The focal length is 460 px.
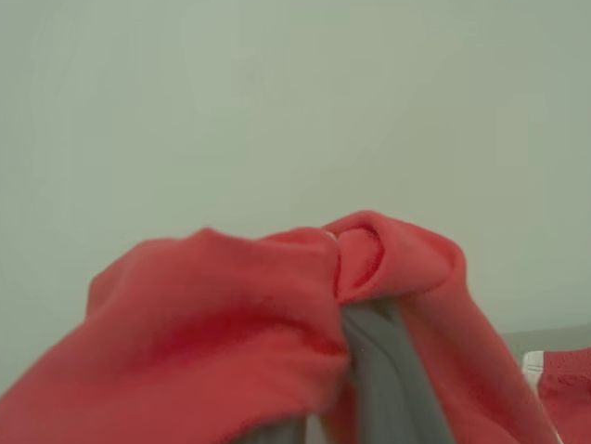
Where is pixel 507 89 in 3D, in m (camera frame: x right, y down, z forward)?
(0.250, -0.157, 0.518)

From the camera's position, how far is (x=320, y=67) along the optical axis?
528mm

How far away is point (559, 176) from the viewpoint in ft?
1.76

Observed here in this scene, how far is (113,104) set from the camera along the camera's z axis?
557 millimetres

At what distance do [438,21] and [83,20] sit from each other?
391mm

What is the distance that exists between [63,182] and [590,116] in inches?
25.33

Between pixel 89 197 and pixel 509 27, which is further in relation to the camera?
pixel 89 197

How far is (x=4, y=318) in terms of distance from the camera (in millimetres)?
637

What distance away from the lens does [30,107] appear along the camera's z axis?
1.851 ft

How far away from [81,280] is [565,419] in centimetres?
56.7

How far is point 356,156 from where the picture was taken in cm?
55.1

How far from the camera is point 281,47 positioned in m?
0.53

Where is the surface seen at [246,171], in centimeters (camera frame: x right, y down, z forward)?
(-5.8, -6.1, 56.6)

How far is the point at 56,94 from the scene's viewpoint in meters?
0.56

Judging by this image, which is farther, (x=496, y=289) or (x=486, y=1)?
(x=496, y=289)

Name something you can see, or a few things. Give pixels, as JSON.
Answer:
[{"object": "red garment", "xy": [173, 351]}]

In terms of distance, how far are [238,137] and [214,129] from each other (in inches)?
1.14
